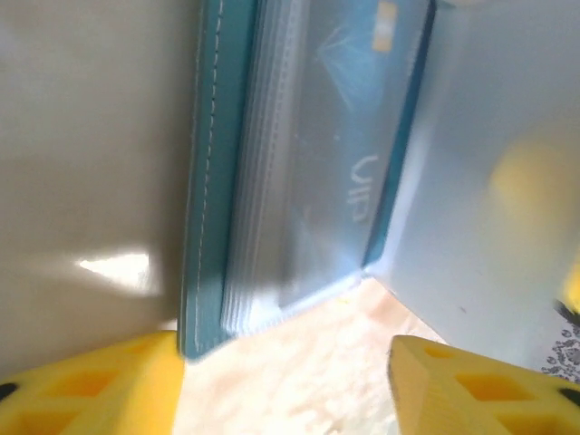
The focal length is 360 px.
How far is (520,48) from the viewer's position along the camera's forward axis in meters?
0.096

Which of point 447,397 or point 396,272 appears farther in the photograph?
point 396,272

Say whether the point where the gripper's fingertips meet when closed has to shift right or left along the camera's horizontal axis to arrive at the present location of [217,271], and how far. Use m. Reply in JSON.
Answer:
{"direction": "left", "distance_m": 0.017}

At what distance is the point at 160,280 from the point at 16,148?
0.043 metres

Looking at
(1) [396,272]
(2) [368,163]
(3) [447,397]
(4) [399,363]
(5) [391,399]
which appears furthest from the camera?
(5) [391,399]

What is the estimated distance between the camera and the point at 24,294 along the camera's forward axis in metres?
0.071

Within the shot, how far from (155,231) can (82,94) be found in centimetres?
3.3

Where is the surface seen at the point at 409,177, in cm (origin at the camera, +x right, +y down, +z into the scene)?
(4.6, -1.6, 13.0)

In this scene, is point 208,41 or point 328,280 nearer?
point 208,41

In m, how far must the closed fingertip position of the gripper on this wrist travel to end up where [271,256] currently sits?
0.026

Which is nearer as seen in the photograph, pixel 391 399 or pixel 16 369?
pixel 16 369

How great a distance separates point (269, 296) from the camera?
3.72 inches

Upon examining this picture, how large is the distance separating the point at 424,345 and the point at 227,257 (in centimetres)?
5.1

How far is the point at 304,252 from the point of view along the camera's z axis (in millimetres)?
100

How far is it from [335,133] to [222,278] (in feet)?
0.153

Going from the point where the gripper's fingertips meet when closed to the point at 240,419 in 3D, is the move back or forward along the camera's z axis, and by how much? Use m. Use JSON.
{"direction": "forward", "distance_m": 0.044}

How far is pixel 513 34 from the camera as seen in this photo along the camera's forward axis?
0.096 metres

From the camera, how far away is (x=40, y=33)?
0.190 feet

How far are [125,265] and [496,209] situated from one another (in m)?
0.103

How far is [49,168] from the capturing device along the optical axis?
0.215ft

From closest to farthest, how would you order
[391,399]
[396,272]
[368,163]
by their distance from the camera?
[368,163], [396,272], [391,399]

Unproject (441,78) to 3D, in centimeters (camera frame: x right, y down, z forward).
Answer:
(5.1, -4.6, 11.4)

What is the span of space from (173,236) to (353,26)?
66 millimetres

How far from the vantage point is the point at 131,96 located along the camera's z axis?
0.231ft

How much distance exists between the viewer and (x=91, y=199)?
0.238 feet

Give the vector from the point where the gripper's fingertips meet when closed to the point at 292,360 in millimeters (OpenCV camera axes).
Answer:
(3, 23, 52)

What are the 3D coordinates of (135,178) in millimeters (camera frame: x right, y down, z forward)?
(-32, -9, 77)
